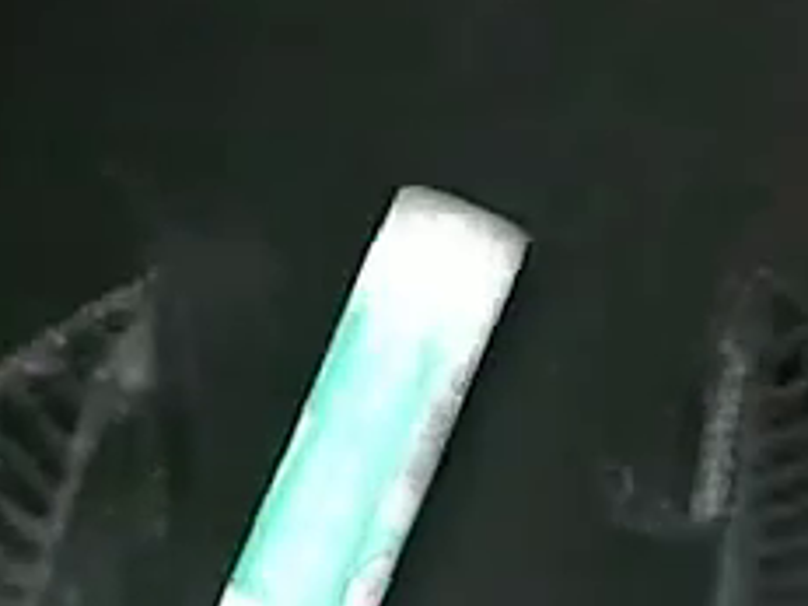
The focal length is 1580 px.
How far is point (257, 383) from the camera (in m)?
0.228
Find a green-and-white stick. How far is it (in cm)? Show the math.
Location: (341, 495)
Opposite edges: (272, 481), (408, 537)
Size in pixels = √((408 - 272)² + (537 - 481)²) = 147 px
True size ≈ 2.1 cm
Distance = focal length × true size / size in pixels = 1580 × 2.1 / 147 = 22.6 cm
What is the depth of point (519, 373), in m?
0.230
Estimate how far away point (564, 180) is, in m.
0.235
